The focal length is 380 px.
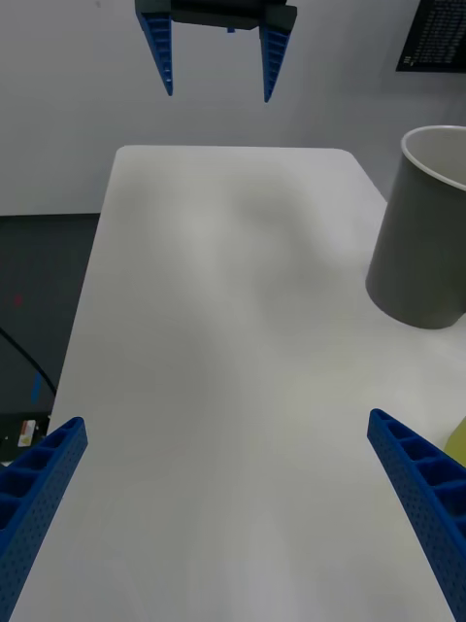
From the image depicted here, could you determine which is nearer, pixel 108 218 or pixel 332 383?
pixel 332 383

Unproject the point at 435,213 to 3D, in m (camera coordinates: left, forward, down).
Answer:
(-0.243, 0.446, -0.119)

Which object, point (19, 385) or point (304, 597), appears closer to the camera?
point (304, 597)

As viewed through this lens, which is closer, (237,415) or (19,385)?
(237,415)

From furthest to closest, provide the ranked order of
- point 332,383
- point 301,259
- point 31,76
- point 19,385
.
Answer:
1. point 31,76
2. point 19,385
3. point 301,259
4. point 332,383

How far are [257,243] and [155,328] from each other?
267mm

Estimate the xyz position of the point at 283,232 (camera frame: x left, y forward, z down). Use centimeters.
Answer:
(-10.4, 72.7, -15.5)

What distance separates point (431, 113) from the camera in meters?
1.835

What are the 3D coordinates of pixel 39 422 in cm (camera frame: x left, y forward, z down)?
(49.7, 99.3, 28.3)

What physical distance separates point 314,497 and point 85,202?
191.3 centimetres

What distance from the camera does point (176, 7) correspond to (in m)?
0.407

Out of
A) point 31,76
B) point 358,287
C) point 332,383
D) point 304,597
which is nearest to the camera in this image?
point 304,597

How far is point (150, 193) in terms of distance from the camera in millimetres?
794

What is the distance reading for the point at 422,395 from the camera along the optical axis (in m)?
0.492

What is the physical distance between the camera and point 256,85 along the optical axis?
5.396ft

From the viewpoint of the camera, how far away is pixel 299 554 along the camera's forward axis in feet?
1.174

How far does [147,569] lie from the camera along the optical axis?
34.0 centimetres

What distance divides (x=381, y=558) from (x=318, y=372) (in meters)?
0.216

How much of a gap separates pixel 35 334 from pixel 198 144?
1.122m

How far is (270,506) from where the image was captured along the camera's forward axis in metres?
0.386

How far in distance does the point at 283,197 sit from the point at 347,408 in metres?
0.506

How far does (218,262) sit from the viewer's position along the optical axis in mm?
653

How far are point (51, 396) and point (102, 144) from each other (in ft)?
3.790
